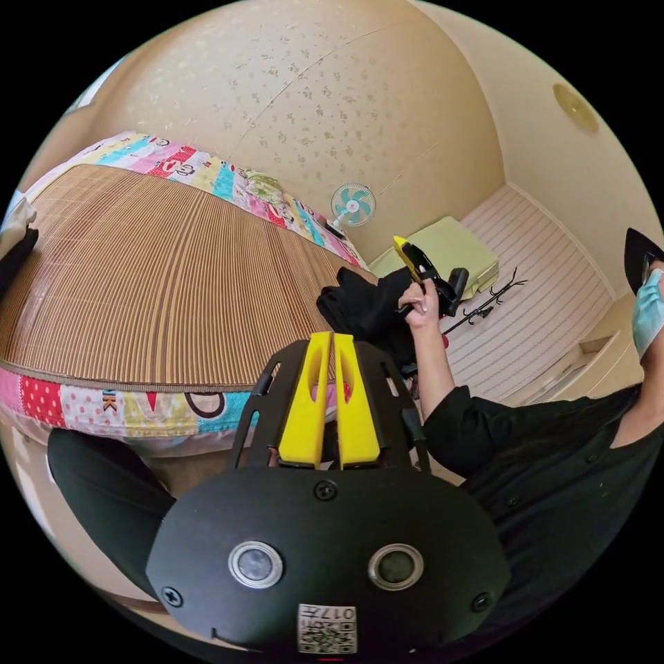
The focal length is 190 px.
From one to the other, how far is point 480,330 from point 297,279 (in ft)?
8.00

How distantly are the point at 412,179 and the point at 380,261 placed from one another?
118.9 centimetres

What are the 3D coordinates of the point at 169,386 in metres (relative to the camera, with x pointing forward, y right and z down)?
(0.260, -0.286, 0.080)

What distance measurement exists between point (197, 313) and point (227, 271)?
20.4 cm

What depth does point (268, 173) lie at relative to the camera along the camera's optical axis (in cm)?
127.2

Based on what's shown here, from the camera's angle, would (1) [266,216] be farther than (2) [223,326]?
Yes

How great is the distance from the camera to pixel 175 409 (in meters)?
0.26

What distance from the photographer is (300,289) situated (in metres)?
0.74

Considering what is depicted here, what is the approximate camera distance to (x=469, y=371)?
7.080ft

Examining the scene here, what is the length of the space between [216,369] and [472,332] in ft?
8.96

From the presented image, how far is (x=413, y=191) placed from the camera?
180.5 cm

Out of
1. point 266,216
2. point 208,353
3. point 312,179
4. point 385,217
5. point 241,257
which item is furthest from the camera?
point 385,217

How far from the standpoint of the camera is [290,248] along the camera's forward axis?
35.02 inches

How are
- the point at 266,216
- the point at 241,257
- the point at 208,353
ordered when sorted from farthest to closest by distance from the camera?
1. the point at 266,216
2. the point at 241,257
3. the point at 208,353

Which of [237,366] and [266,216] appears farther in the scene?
[266,216]

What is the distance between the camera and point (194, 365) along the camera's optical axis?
316 mm

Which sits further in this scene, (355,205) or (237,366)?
(355,205)

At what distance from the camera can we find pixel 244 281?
21.72 inches

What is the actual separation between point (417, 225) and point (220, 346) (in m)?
2.81

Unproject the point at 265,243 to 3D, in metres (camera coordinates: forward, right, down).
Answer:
(0.760, -0.304, -0.420)

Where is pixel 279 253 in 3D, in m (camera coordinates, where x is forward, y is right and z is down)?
(0.791, -0.246, -0.381)

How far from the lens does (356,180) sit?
1.58m

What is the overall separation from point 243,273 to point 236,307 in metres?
0.16
